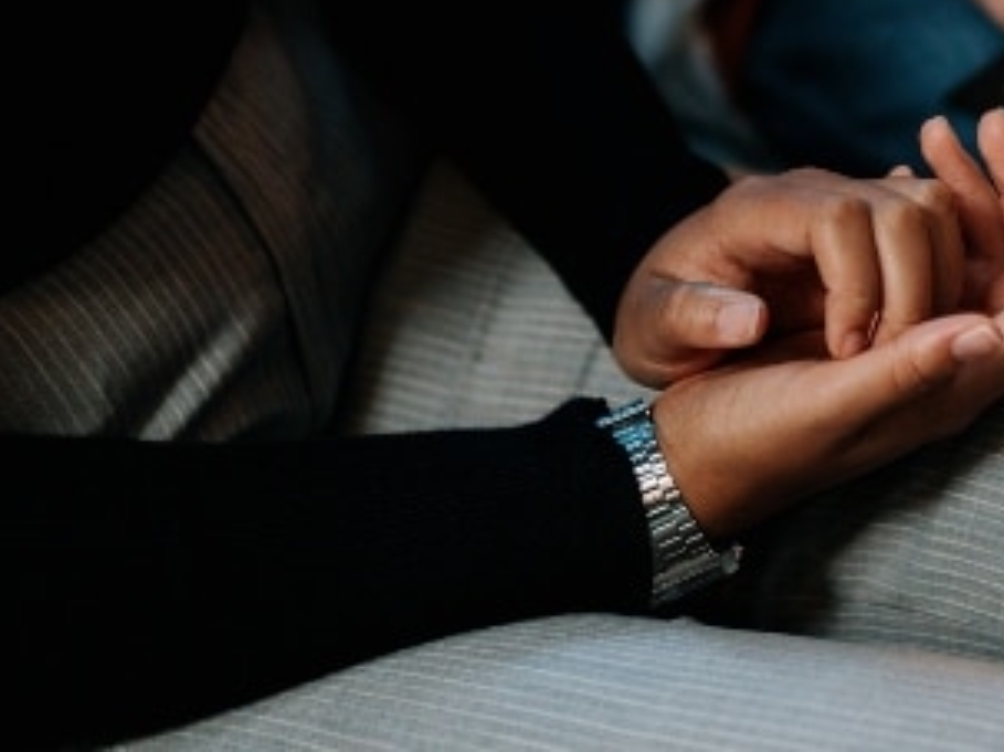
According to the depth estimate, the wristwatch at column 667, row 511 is 39.7 inches from the camera.
